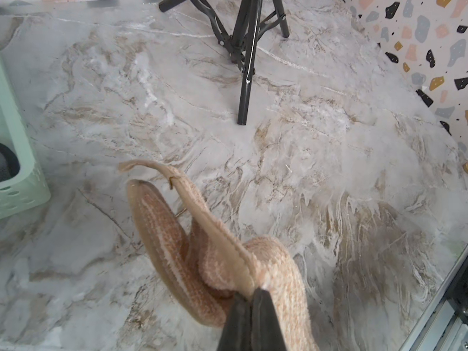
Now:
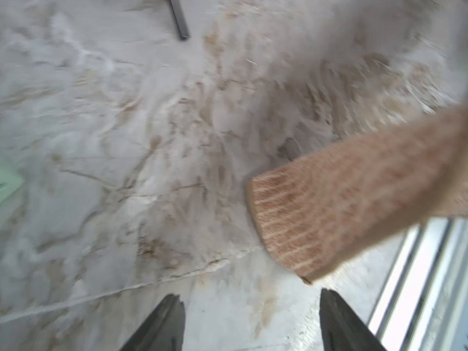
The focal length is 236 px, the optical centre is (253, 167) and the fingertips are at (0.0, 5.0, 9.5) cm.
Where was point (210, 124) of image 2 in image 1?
[236, 212]
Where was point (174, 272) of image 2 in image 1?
out of view
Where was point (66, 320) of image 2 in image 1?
out of view
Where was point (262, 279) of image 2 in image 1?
out of view
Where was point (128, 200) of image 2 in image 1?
[138, 258]
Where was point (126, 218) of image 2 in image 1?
[129, 276]
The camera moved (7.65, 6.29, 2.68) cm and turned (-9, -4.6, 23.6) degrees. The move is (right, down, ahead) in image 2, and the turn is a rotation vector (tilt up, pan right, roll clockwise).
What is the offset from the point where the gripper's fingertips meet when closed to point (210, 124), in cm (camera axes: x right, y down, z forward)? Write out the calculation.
Match in image 1: (236, 212)
Lens distortion: small
With the camera's turn undone = (236, 212) rotated by (9, 4.6, -23.6) degrees = (266, 175)
Parallax in x = 266 - 210 = 56 px
Pixels from centre = 266 - 253 = 13 px
Depth = (focal length * move right - pixels from centre * move ahead) / parallax = (236 * 7.65 - 13 * 2.68) / 56 = (1805.4 - 34.84) / 56 = 1770.56 / 56 = 31.6 cm
Right of the camera ~ -5.8 cm
Down from the camera ~ -5.4 cm
From the fingertips = (right, down, depth) - fingertips = (-5.8, -5.4, 31.6) - (0.0, 5.0, 9.5) = (-5.8, -10.4, 22.1) cm
Would the fingertips close on that exact spot? no
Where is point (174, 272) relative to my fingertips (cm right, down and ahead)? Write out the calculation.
Match in image 1: out of view, so can't triangulate
Depth ~ 26.1 cm
Right of the camera ~ -8.7 cm
Down from the camera ~ 10.8 cm
From the fingertips = (right, down, depth) - fingertips = (-8.7, 10.8, 26.1) - (0.0, 5.0, 9.5) = (-8.7, 5.8, 16.6) cm
Would the fingertips close on that exact spot? no
